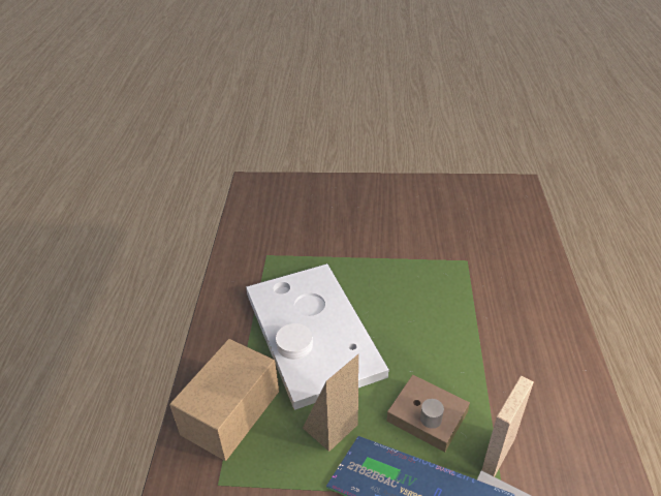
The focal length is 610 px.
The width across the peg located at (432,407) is 2.3 centimetres.
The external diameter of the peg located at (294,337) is 4.4 centimetres.
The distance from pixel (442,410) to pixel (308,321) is 21.1 centimetres.
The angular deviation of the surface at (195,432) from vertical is 0°.
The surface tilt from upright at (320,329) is 90°.
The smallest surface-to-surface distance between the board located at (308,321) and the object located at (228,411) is 0.9 centimetres.
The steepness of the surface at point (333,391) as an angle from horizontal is 90°.
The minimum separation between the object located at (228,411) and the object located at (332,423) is 5.0 centimetres.
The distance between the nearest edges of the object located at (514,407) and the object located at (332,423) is 13.9 centimetres.
